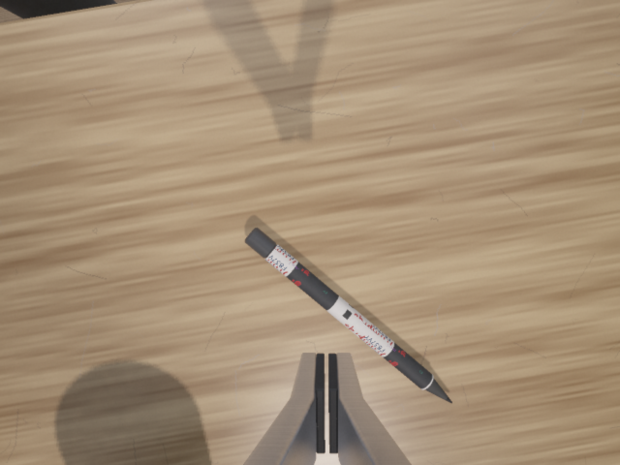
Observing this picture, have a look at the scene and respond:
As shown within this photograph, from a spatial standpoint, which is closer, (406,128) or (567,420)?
(406,128)

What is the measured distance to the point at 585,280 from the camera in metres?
0.249

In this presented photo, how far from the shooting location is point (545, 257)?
24.6 cm

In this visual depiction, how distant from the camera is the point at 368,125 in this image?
0.233 metres

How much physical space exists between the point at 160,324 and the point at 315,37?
0.168 meters

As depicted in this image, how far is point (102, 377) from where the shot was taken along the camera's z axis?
248mm

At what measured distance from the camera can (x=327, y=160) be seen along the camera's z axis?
0.772 ft

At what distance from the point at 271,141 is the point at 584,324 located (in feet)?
0.648

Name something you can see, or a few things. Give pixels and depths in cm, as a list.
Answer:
- pen (343, 312): 23.7 cm

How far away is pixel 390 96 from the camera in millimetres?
231

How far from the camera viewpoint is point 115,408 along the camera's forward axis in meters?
0.251

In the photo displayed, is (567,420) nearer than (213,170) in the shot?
No

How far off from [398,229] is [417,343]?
0.065m

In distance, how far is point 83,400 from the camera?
25.0cm

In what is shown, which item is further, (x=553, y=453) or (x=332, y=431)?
(x=553, y=453)

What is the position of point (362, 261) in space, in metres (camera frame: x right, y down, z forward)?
(0.028, 0.015, 0.244)

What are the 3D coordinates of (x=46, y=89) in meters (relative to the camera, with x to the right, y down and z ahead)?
(-0.130, -0.070, 0.226)

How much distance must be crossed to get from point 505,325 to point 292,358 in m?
0.118
